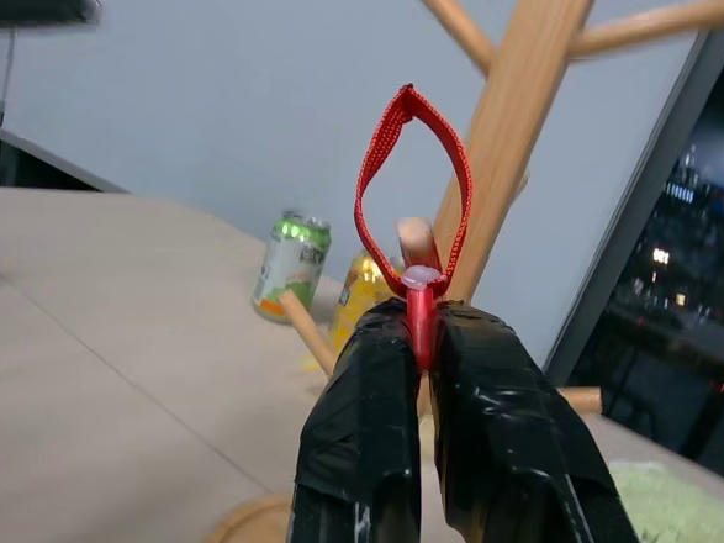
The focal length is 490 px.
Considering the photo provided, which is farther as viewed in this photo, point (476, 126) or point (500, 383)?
point (476, 126)

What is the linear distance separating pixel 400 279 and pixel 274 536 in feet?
0.716

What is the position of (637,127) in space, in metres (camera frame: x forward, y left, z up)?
(0.695, -0.397, 0.208)

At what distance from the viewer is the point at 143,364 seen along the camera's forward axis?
385 millimetres

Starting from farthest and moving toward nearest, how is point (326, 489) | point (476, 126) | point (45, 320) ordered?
1. point (45, 320)
2. point (476, 126)
3. point (326, 489)

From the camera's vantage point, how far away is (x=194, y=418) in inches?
13.39

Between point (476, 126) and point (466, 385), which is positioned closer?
point (466, 385)

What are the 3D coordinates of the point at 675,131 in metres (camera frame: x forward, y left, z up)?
(0.679, -0.443, 0.198)

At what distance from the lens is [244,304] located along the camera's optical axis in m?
0.573

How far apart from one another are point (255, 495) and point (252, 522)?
26 millimetres

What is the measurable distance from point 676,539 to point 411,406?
14.60 inches

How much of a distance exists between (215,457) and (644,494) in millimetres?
315

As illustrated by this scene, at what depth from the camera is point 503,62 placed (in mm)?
172

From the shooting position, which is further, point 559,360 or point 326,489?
point 559,360

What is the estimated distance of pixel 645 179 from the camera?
2.300 feet

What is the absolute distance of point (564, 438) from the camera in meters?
0.060

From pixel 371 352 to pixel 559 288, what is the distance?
0.755 meters

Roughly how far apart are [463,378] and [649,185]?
2.513ft

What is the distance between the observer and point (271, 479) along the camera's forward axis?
30.5 cm

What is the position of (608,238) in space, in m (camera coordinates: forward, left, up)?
(0.728, -0.372, 0.049)

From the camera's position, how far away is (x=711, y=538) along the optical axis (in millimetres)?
329

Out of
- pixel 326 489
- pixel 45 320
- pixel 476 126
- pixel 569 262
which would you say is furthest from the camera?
pixel 569 262

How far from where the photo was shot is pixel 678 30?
15.5cm
